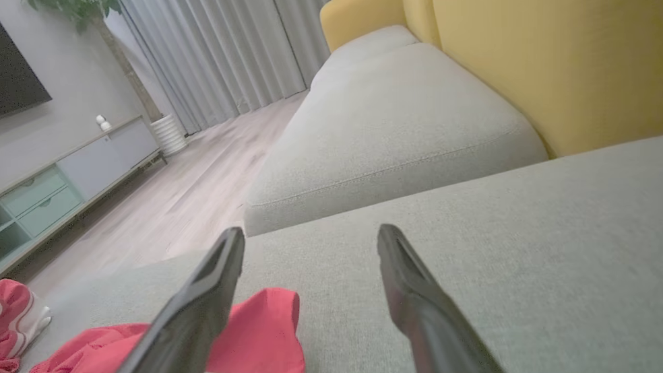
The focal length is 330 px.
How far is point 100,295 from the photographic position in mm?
462

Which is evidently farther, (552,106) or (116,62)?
(116,62)

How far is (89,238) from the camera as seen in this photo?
2021 millimetres

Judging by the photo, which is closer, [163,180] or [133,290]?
[133,290]

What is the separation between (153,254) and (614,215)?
159.3cm

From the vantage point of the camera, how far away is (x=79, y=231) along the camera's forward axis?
2215mm

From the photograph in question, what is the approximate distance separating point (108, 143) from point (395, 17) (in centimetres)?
241.2

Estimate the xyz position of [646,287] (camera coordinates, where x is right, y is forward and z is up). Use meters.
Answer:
(0.196, 0.210, -0.063)

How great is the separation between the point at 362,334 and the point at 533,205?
0.664ft

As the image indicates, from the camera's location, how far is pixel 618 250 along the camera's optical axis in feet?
0.790

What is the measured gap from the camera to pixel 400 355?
21.9cm

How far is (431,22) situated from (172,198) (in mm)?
1739

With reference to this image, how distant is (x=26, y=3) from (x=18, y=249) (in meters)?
2.108

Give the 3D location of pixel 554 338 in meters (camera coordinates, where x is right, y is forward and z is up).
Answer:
(0.133, 0.199, -0.091)

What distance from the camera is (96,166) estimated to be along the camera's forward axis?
2344mm

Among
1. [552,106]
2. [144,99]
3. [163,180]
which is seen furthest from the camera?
[144,99]

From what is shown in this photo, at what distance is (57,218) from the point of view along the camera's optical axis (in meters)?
1.973

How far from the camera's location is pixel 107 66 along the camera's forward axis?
3.195 meters

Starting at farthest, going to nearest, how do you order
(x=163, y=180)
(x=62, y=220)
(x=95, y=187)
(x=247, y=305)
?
(x=163, y=180) > (x=95, y=187) > (x=62, y=220) > (x=247, y=305)

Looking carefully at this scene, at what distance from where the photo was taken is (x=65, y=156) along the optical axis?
2.128 metres

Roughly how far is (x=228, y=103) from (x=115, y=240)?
2532mm

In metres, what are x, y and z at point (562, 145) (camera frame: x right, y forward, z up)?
(0.356, 0.539, 0.063)

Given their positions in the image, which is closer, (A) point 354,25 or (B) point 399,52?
(B) point 399,52
